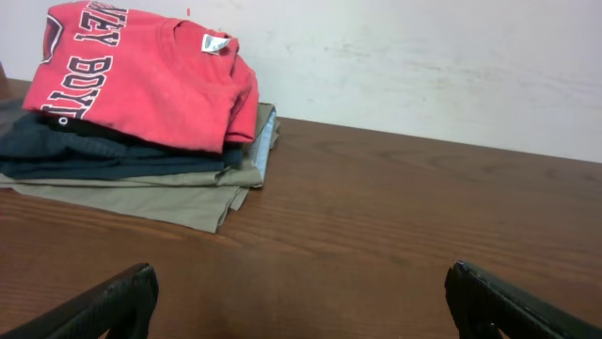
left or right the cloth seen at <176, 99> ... left
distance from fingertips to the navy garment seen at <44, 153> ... 36.3 cm
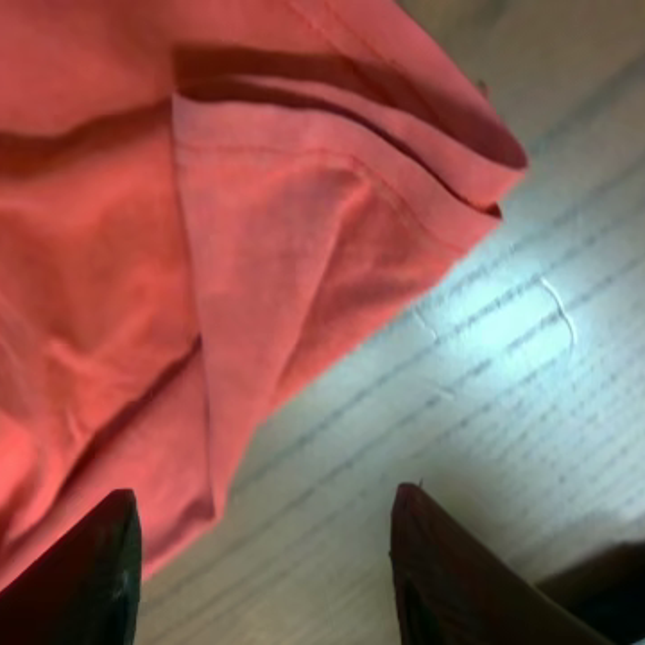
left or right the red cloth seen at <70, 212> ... left
